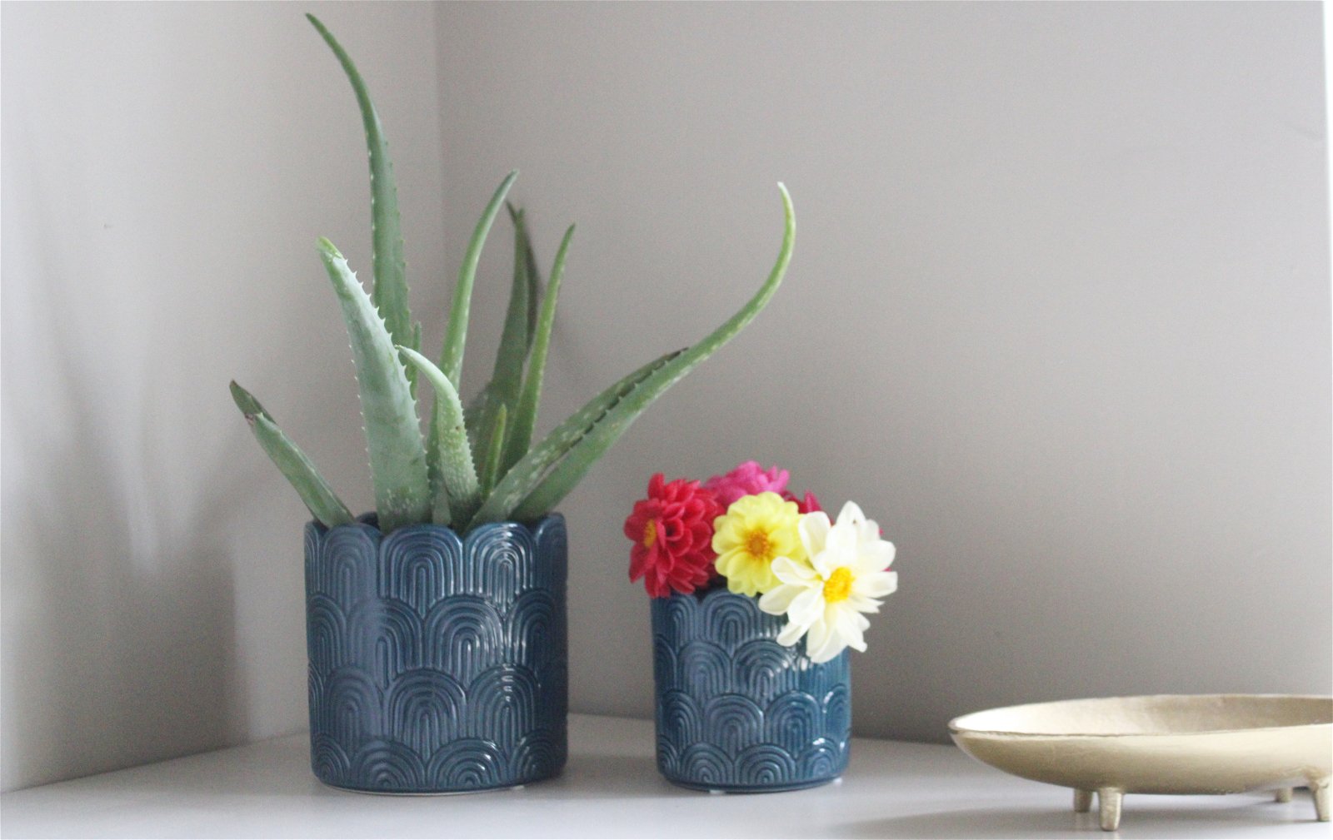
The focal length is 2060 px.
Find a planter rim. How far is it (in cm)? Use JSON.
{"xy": [433, 526], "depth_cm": 117.9}
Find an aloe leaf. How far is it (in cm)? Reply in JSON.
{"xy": [380, 212], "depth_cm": 123.6}
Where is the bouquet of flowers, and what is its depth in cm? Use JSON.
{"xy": [764, 554], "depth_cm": 114.9}
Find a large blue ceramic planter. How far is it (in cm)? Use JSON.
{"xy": [436, 655], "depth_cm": 117.9}
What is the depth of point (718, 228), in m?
1.391
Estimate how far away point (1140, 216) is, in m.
1.232
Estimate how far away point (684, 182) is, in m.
1.407
